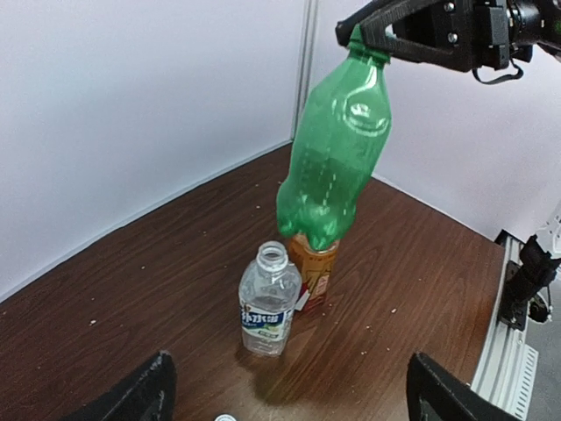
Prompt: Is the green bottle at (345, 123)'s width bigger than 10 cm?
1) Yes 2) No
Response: 2) No

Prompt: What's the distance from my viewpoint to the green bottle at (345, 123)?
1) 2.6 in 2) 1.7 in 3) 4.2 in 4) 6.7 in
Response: 4) 6.7 in

